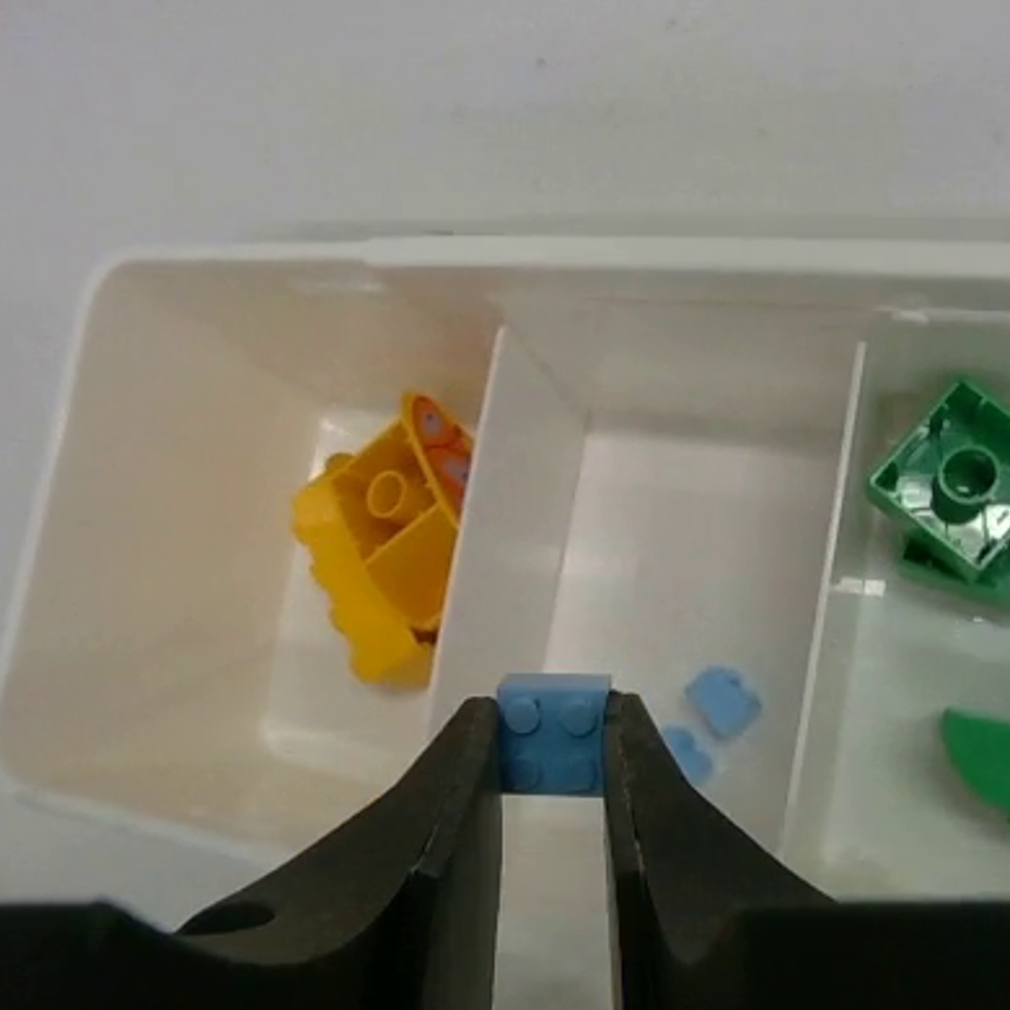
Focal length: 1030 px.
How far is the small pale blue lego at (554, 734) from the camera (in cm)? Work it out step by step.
Real size ≈ 1.6 cm
Edges: (554, 674), (554, 793)
Size in pixels = 793 - 674 = 119 px
Depth = focal length * real size / size in pixels = 1030 * 1.6 / 119 = 13.8 cm
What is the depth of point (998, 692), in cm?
25.4
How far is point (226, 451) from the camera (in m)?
0.31
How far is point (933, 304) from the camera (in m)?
0.20
